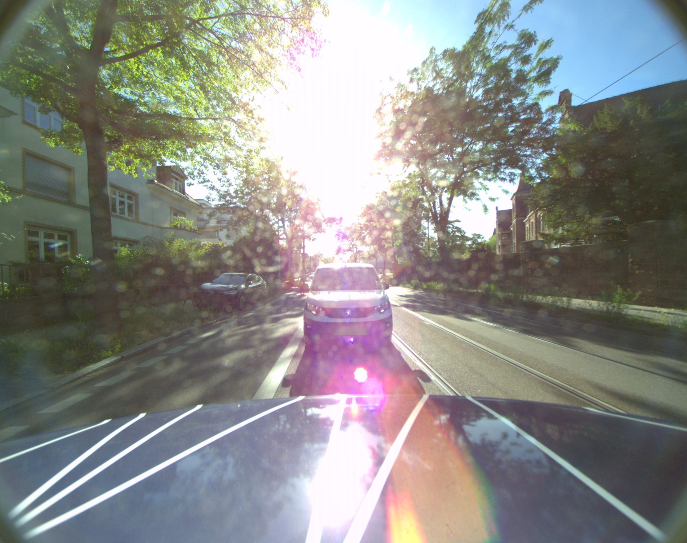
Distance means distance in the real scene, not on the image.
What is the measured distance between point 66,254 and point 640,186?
27.8 metres

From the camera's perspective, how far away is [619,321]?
241 inches

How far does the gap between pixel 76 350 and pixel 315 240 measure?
123 feet

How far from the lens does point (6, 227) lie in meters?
9.84

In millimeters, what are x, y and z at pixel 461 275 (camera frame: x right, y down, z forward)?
(9545, 85, 19810)

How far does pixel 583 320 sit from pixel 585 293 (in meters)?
4.19

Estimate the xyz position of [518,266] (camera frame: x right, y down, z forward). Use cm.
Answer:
(974, -45, 1354)

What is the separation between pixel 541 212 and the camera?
1556cm

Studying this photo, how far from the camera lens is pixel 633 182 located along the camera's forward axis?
35.4 feet

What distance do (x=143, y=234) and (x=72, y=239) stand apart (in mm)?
4644

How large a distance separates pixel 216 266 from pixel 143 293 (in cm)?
1501

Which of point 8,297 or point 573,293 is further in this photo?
point 573,293

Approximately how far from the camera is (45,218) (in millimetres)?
11147

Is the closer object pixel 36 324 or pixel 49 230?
pixel 36 324

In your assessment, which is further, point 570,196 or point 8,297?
point 570,196

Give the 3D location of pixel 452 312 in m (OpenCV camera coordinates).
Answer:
(4.31, 1.51, 9.66)

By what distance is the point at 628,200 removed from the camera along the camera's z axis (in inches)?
524

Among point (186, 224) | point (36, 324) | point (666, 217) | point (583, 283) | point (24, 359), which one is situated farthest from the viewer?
point (186, 224)

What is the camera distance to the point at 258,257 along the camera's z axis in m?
27.5

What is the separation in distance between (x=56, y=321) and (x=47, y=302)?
1.97ft

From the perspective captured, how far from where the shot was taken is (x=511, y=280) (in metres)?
14.1

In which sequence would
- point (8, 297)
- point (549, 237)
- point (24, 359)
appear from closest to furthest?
point (24, 359)
point (8, 297)
point (549, 237)

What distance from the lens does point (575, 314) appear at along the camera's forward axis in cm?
751
